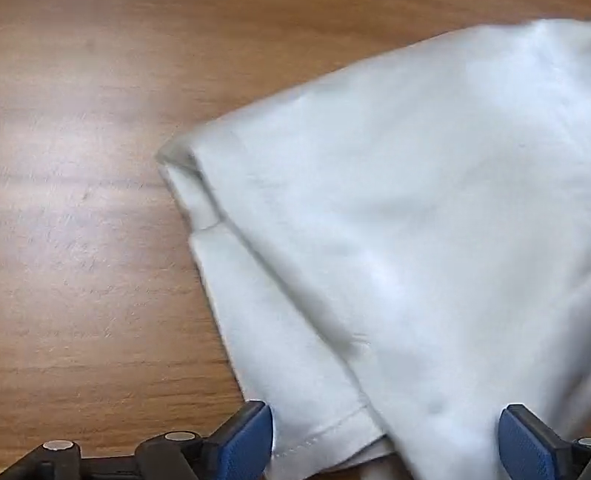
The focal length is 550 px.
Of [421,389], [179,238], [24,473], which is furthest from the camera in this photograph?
[179,238]

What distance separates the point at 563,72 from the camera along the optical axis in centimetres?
20.1

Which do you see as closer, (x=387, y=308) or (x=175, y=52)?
(x=387, y=308)

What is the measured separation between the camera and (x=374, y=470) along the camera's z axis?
0.17 metres

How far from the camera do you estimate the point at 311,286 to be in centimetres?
16.3

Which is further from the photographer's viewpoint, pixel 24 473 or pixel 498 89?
pixel 498 89

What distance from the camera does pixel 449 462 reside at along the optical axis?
0.14 metres

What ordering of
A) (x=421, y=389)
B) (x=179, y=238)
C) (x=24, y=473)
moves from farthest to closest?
(x=179, y=238) → (x=421, y=389) → (x=24, y=473)

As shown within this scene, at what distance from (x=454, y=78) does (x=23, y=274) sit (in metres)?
0.17

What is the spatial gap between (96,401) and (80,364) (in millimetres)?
14

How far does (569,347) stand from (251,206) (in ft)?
0.37

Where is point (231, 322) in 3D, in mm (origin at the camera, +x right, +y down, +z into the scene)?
(-20, 25, 170)

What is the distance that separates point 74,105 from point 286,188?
0.296 ft

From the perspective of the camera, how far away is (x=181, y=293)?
18.5 centimetres

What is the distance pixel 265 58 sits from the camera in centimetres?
21.7

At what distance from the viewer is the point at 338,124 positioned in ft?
0.61

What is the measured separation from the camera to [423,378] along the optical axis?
153mm

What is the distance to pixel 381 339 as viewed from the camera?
0.516ft

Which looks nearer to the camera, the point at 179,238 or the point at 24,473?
the point at 24,473

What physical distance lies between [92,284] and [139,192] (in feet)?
0.12

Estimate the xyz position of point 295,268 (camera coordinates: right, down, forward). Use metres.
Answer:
(0.000, 0.008, 0.165)

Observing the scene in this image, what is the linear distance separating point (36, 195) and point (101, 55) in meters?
0.06

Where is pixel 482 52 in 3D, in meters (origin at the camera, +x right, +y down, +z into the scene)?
(0.072, -0.076, 0.201)
